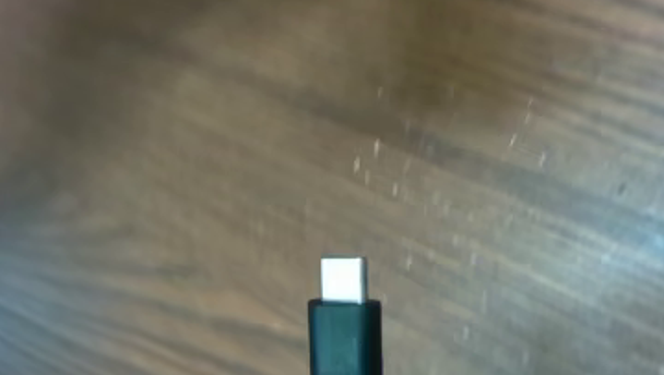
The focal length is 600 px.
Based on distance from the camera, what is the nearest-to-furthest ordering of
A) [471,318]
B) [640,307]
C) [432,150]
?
[640,307]
[471,318]
[432,150]

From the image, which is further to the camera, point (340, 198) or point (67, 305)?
point (67, 305)

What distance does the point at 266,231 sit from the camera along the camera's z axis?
0.259m

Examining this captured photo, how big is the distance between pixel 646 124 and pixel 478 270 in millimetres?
74

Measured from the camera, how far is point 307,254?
0.247 metres

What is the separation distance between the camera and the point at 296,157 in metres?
0.260

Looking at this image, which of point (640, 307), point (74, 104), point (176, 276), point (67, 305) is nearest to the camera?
point (640, 307)

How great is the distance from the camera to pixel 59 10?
14.08 inches

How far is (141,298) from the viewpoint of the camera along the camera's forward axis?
28.6 centimetres

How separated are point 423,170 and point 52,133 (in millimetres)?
219

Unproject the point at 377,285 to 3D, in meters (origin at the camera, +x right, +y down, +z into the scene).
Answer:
(0.018, 0.038, 0.230)

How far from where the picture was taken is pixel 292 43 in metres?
0.273

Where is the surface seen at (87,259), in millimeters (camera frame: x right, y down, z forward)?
(-124, 37, 308)

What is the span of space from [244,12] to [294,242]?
11.5 cm

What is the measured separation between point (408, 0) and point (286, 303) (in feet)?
0.438

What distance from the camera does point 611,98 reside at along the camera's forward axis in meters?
0.204

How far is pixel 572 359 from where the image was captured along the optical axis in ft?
0.628

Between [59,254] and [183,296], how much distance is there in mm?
89

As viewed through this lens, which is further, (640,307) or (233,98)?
(233,98)

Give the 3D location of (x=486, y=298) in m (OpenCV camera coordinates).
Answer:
(0.055, 0.040, 0.209)

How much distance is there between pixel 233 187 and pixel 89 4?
6.05 inches

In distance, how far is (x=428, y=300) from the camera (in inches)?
8.61

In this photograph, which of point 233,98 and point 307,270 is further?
point 233,98
